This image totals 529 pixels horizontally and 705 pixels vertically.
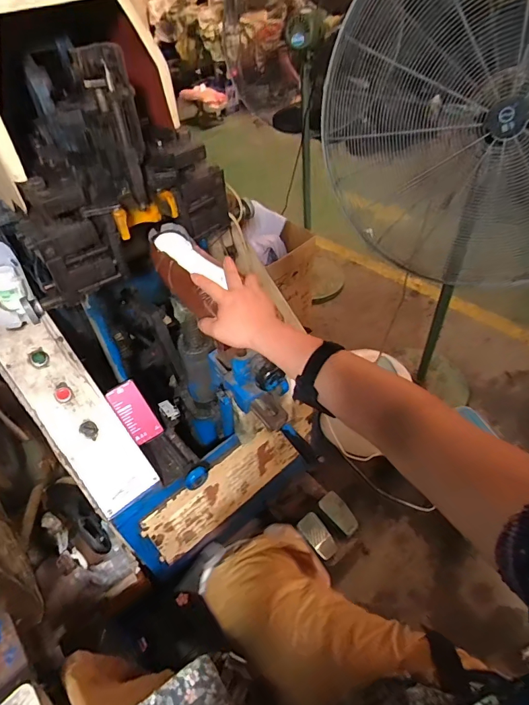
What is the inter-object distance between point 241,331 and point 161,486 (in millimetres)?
512

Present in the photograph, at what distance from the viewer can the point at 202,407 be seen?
102.1cm

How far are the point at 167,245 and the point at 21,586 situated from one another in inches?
24.51

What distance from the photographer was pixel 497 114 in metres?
0.739

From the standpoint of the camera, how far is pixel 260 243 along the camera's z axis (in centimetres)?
147.6

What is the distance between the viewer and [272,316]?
57.4cm

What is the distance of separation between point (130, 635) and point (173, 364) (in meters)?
0.681

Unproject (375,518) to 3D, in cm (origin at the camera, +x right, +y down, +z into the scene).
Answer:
(40.7, 60.7, 148.1)

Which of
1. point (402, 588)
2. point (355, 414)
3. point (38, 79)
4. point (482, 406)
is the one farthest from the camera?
point (482, 406)

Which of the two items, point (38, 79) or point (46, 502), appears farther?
point (46, 502)

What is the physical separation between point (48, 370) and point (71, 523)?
457 mm

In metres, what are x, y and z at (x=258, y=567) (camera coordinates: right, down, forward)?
(-0.010, 0.363, 0.684)

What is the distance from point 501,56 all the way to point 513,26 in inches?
1.62

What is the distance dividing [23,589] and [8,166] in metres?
0.686

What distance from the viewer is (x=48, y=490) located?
1.129m

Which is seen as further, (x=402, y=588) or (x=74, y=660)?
(x=402, y=588)

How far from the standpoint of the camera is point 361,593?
1.308 meters

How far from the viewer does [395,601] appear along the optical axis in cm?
128.1

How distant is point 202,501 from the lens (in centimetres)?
105.2

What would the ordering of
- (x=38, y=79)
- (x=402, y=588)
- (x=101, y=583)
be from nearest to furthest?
1. (x=38, y=79)
2. (x=101, y=583)
3. (x=402, y=588)

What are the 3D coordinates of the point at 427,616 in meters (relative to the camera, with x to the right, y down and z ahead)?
(0.491, 0.798, 1.224)

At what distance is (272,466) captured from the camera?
1.244 m

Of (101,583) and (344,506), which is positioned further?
(344,506)
